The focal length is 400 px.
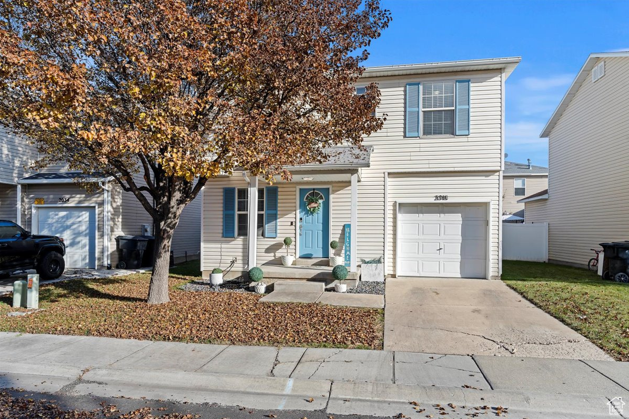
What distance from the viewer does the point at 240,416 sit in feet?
13.0

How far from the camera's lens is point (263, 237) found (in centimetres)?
1185

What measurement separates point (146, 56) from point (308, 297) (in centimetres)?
569

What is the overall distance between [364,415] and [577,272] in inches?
477

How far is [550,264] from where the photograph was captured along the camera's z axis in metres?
16.1

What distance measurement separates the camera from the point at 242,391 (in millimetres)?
4529

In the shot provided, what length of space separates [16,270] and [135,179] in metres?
5.01

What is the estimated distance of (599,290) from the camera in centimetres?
909

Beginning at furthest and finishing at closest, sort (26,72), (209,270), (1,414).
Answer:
1. (209,270)
2. (26,72)
3. (1,414)

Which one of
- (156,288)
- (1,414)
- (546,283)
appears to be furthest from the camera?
(546,283)

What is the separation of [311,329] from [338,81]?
4551mm

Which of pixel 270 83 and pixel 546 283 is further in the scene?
pixel 546 283

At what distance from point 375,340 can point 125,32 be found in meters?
6.08

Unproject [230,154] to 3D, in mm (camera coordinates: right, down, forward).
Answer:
(-1476, -962, 7011)

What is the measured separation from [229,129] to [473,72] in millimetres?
7719

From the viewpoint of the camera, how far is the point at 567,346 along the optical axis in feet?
18.8

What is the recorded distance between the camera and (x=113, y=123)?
7.25m

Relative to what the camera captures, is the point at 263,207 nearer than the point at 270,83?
No

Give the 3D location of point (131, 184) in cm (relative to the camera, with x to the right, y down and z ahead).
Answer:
(-367, -50, 800)

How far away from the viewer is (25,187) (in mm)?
14193

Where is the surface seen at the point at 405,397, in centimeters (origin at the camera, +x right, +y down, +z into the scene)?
(97, 201, 427)

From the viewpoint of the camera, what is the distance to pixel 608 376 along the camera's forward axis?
465 cm

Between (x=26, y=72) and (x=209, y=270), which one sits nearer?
(x=26, y=72)
